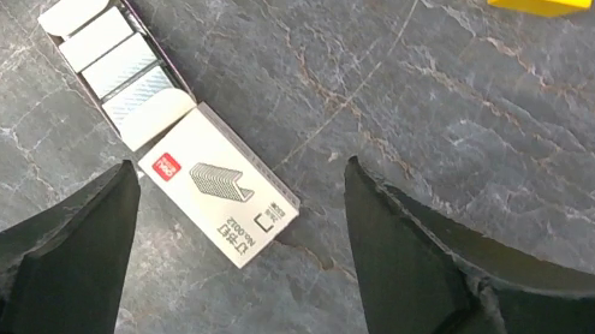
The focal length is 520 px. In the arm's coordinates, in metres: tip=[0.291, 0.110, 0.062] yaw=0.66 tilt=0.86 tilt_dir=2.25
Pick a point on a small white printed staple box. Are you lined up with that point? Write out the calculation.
Small white printed staple box: at (200, 163)
Going straight down, the gripper lands at: (243, 158)
Gap right in the image: about -0.016 m
Gap up in the image: about -0.001 m
Image right, in the arm's axes = (cos(yaw), sin(yaw)) = (cos(0.66), sin(0.66)) = (0.790, 0.613)
Image up, in the arm's axes = (-sin(yaw), cos(yaw)) = (-0.613, 0.790)
Move = gap right * image right + gap up * image up = -0.016 * (0.790, 0.613) + (-0.001) * (-0.613, 0.790) = (-0.012, -0.011) m
Goal = tip + move = (0.291, 0.110) + (-0.012, -0.011) = (0.279, 0.099) m
Length of the move = sqrt((-0.012)^2 + (-0.011)^2) = 0.016 m
Lined up (within 0.02 m)? 0.016 < 0.02, so yes
